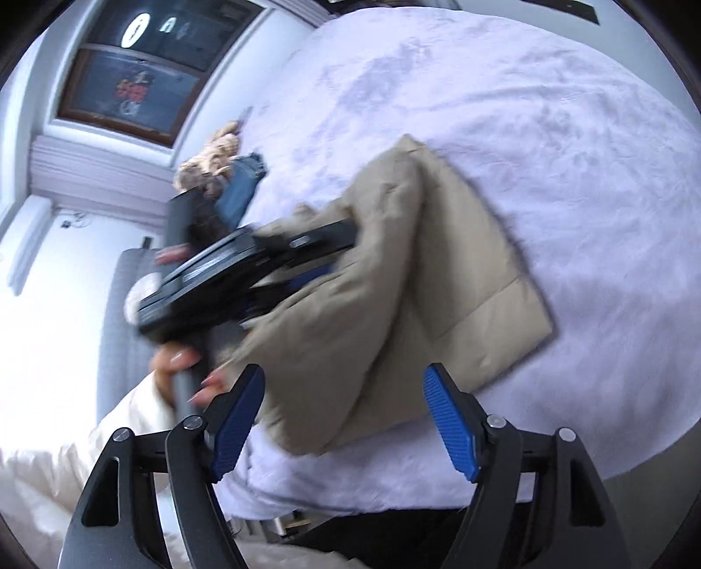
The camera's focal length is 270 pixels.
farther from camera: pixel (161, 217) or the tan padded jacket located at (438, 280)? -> pixel (161, 217)
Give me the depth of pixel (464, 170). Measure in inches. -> approx. 9.5in
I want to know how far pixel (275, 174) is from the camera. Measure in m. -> approx. 0.620m
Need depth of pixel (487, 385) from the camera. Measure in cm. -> approx. 18.9cm
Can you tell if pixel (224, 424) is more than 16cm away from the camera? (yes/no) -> no
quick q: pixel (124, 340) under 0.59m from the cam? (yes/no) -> no
